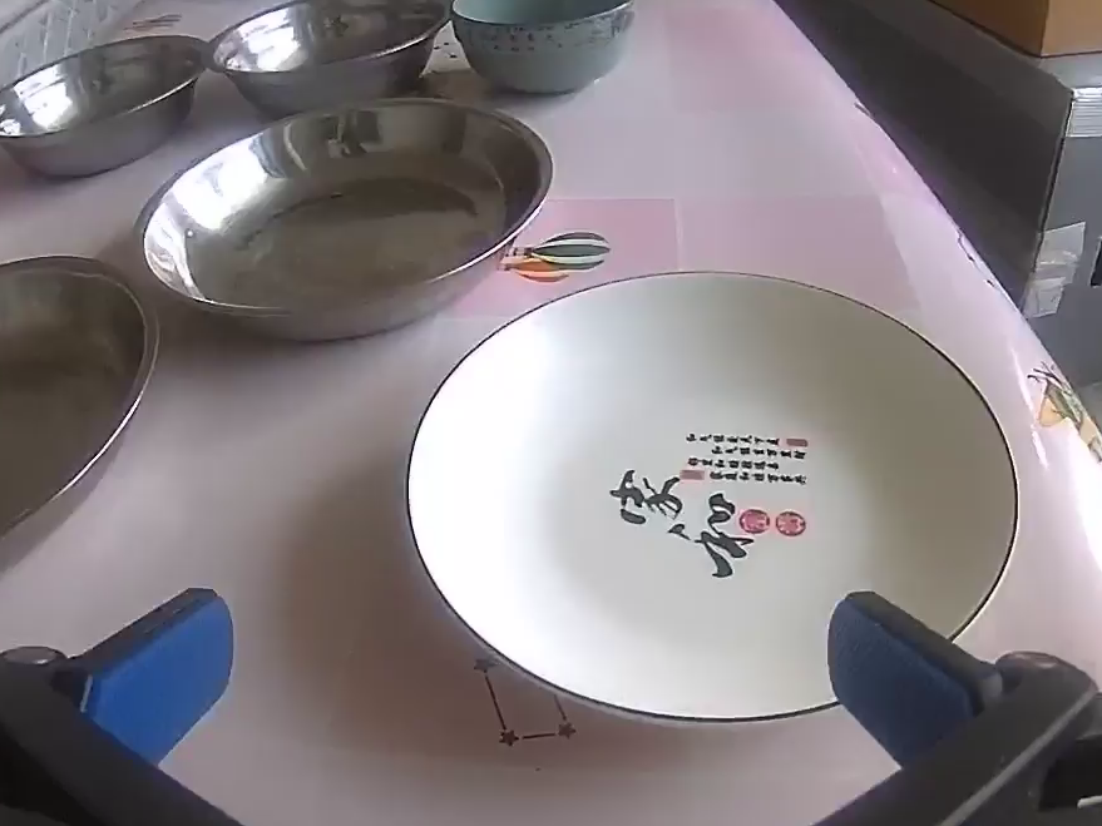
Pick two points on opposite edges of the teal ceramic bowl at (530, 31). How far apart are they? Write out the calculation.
Real size: about 10.2 cm
Opposite edges: (455, 32), (627, 32)
Size in pixels = 627 - 455 = 172 px
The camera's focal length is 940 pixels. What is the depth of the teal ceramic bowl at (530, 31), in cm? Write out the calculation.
Distance = focal length * real size / size in pixels = 940 * 10.2 / 172 = 55.7 cm
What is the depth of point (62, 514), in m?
0.31
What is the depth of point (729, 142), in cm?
49.9
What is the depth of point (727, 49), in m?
0.61
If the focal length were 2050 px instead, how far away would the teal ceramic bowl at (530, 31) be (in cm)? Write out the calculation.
Distance = focal length * real size / size in pixels = 2050 * 10.2 / 172 = 121.6 cm
